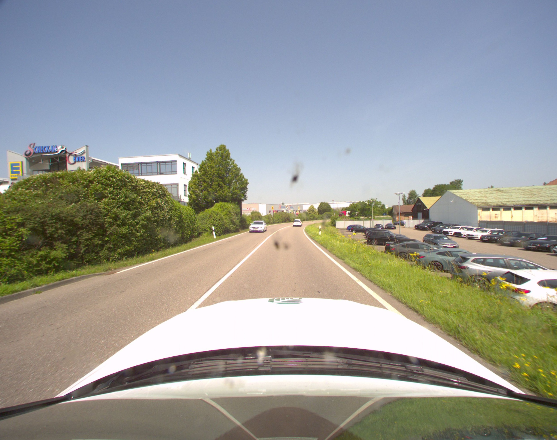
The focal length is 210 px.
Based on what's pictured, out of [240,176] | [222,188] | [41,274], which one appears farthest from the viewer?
[240,176]

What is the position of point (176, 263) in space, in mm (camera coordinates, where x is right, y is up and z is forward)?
(-3909, -1627, 7680)

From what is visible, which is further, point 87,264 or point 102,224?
point 102,224

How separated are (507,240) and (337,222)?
3865 cm

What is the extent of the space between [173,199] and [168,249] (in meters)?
3.29

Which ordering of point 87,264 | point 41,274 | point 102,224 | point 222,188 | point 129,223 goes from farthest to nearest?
point 222,188 > point 129,223 > point 102,224 > point 87,264 > point 41,274

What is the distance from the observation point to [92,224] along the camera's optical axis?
6.84m

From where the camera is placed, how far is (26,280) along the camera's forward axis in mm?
5081

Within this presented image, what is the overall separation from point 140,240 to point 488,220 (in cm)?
4748

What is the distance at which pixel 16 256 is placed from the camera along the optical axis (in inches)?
197

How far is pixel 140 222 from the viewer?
858 centimetres

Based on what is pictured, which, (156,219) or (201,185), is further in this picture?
(201,185)

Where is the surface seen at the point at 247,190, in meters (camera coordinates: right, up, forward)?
(-4.70, 3.74, 28.12)

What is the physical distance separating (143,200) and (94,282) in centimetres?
461

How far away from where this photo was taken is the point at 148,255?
28.5 ft

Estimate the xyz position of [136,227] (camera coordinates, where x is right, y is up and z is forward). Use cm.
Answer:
(-574, -33, 821)

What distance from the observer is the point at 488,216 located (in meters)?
34.4

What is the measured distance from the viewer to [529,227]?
27.7 m

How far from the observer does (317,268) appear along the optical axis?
6.58m

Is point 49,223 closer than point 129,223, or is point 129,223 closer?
point 49,223

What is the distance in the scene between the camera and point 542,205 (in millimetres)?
32424

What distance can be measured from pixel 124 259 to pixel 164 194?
423cm

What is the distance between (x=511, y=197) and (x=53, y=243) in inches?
2181
